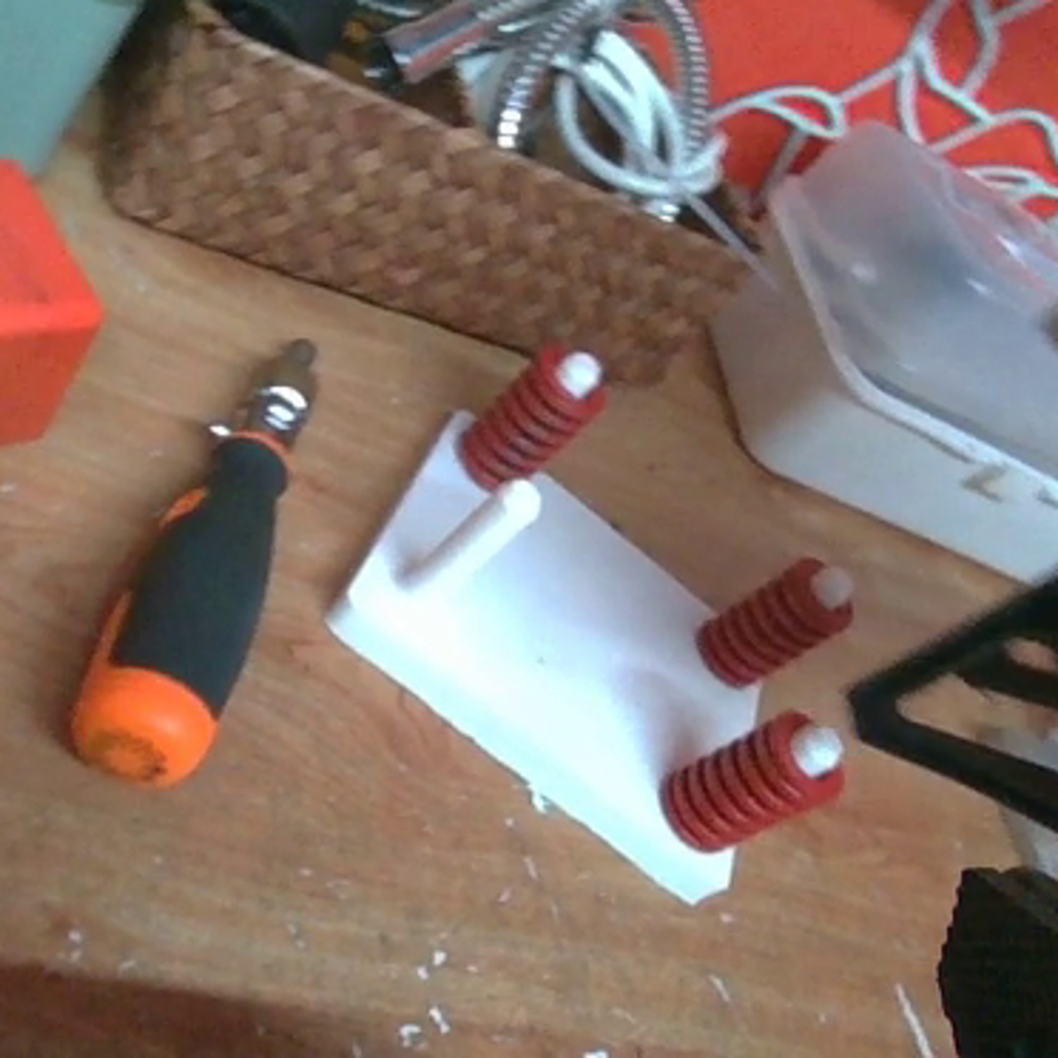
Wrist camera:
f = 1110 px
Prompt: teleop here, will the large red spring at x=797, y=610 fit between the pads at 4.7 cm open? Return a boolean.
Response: true

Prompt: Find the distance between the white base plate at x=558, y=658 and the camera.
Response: Roughly 38.0 cm from the viewpoint.

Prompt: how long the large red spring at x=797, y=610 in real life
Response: Looks like 6.0 cm.

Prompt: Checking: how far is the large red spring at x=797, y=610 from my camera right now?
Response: Around 39.3 cm.

